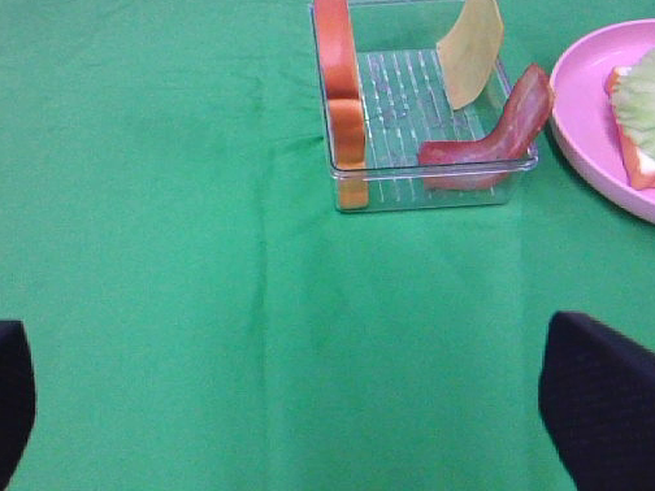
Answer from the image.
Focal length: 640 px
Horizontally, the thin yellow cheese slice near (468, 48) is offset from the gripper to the right.
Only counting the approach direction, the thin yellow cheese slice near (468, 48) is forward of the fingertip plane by 15.7 inches.
